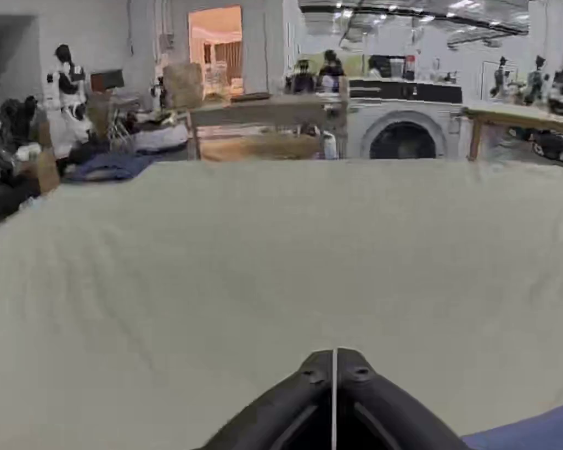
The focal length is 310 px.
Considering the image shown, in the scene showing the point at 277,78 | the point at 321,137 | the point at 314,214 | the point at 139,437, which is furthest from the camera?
the point at 277,78

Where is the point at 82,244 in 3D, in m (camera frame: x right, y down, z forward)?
(-0.410, 0.042, 0.564)

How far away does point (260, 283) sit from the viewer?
453mm

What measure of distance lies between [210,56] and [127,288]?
254.06 inches

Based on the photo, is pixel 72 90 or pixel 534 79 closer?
pixel 72 90

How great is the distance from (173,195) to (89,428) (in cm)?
62.4

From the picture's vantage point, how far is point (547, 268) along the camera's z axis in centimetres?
40.6

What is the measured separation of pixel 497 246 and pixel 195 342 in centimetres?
53.1

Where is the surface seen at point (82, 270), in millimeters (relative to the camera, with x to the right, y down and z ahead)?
(-355, 81, 485)

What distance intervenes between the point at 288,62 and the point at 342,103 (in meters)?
5.39

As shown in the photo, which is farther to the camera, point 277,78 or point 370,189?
point 277,78

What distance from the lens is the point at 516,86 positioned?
4767 mm

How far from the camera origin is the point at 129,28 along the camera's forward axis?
4.77 meters

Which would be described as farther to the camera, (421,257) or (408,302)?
(421,257)

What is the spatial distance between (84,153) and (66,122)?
1.552 ft

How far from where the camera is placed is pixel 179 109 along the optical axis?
1.49m

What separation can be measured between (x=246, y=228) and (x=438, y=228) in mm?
384

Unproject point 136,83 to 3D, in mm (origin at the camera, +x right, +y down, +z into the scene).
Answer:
(-2865, -2645, 5253)

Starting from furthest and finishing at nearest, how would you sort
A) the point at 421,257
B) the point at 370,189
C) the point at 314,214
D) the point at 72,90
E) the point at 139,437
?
the point at 72,90 → the point at 370,189 → the point at 314,214 → the point at 421,257 → the point at 139,437

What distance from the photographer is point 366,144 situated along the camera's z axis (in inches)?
56.45

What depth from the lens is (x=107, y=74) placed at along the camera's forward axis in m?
4.40

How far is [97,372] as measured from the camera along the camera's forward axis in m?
0.30

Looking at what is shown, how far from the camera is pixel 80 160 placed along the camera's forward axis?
3.04 metres
